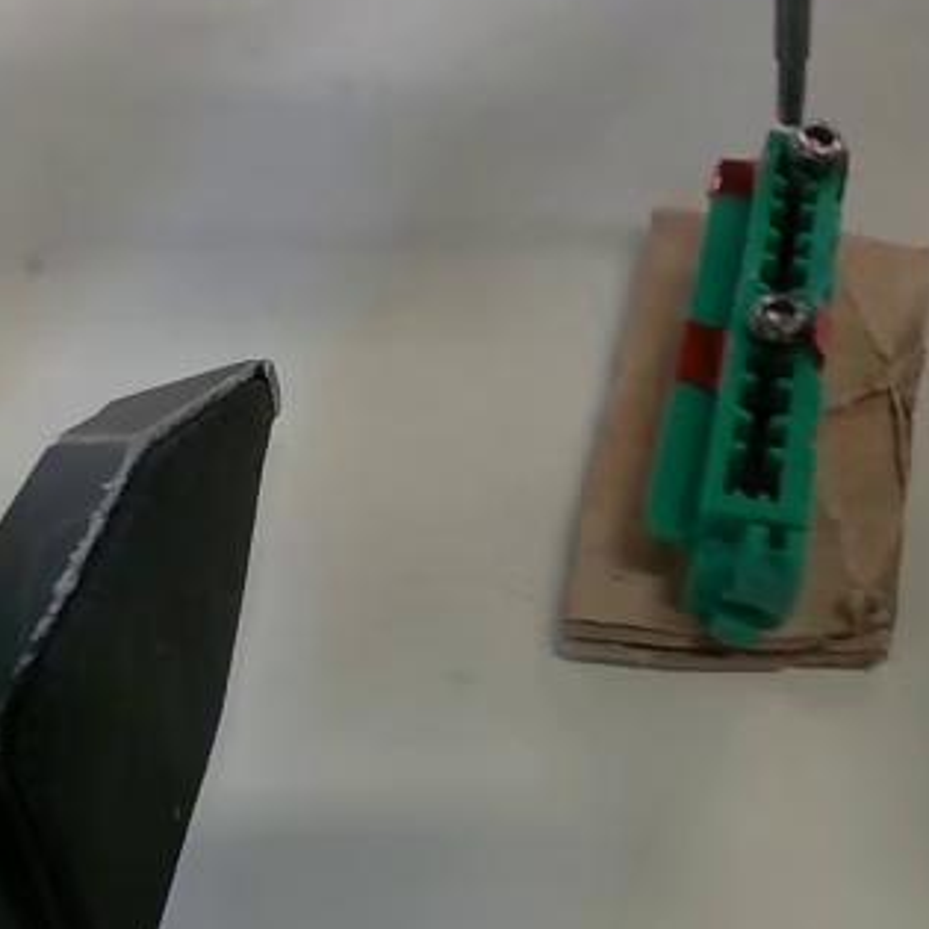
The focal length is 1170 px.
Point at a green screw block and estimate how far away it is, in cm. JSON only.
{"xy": [729, 491], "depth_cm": 9.9}
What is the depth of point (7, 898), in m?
0.060
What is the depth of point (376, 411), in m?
0.113
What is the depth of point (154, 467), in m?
0.074
